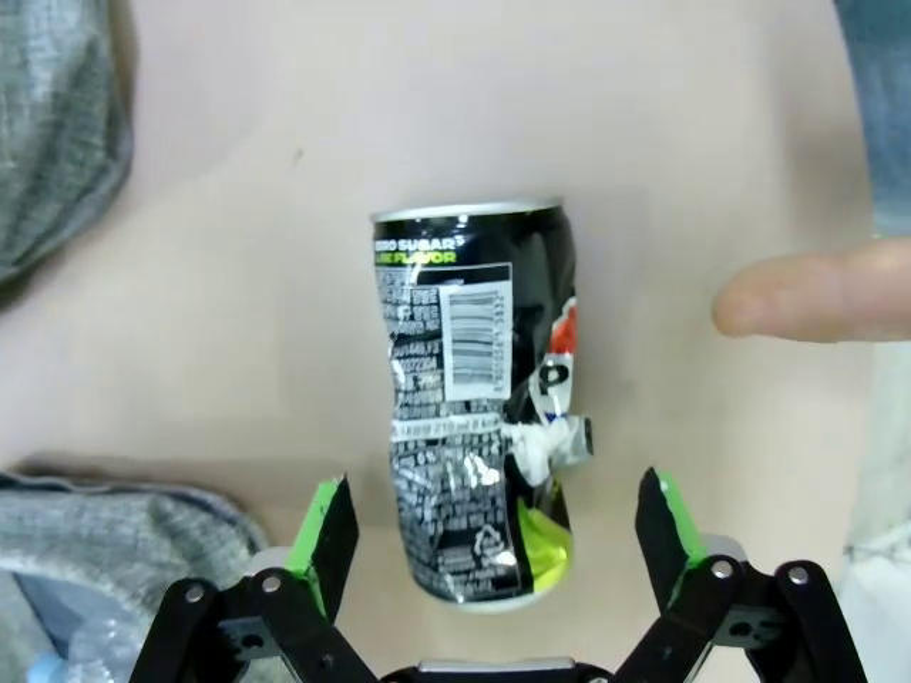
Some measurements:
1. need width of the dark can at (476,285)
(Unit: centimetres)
I'd say 4.7 cm.
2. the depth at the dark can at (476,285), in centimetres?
The depth is 11.4 cm.
